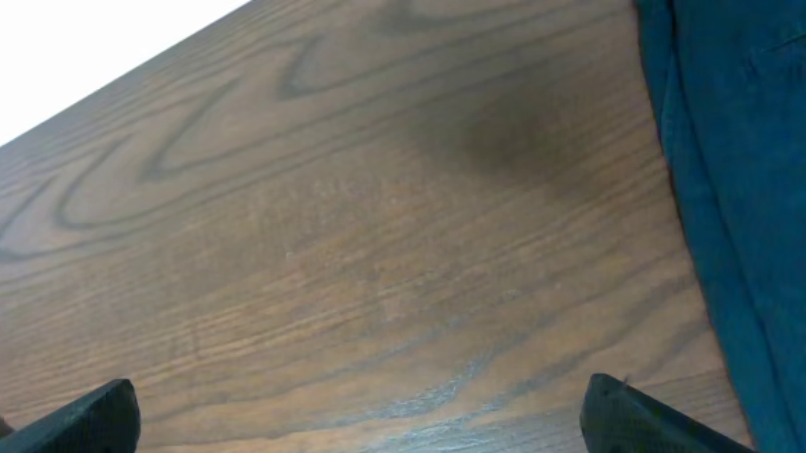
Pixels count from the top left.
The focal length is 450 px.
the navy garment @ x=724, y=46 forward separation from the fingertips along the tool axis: 18.5 cm.
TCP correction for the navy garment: 19.0 cm to the right, 7.0 cm up.
